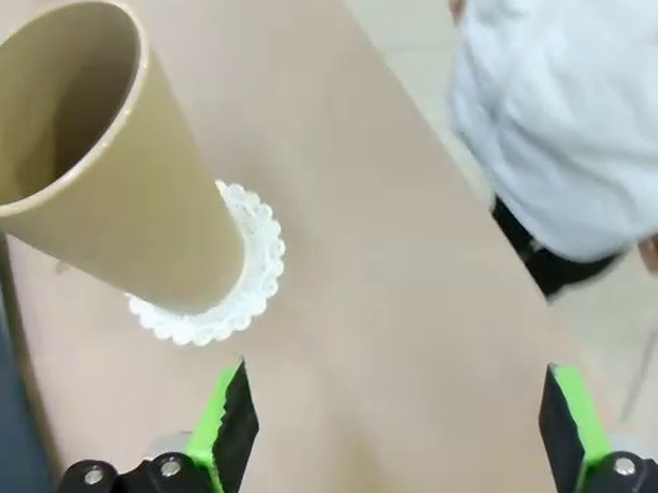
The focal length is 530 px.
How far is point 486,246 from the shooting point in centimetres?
27.7

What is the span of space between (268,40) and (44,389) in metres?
0.270

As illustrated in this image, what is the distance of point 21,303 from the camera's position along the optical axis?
0.990 ft

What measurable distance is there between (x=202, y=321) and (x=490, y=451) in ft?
0.540

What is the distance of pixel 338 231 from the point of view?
0.291m

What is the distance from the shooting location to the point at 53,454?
0.266 m

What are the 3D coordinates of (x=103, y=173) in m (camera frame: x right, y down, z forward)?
(-0.066, -0.020, 0.143)

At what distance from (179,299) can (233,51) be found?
0.615 feet

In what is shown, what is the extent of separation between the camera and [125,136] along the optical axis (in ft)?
0.473

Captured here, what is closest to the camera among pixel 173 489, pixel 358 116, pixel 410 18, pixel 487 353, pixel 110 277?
pixel 173 489

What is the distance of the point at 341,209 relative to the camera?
295mm

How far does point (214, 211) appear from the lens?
0.764 ft

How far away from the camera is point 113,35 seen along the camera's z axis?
17.9cm

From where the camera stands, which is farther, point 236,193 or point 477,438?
point 236,193

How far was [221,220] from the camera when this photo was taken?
0.243 m

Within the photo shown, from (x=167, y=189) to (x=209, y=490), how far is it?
0.381 ft

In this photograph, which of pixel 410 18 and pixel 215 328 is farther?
pixel 410 18

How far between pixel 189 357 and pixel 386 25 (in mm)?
1406

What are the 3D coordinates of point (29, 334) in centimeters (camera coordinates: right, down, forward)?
(-18.8, 5.5, 29.4)

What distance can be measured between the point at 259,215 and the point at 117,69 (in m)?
0.125

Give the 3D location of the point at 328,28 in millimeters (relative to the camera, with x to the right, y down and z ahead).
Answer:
(-3, -151, 348)

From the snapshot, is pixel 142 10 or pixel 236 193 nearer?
pixel 236 193

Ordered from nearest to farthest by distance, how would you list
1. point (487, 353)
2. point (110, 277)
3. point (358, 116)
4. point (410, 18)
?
point (110, 277)
point (487, 353)
point (358, 116)
point (410, 18)
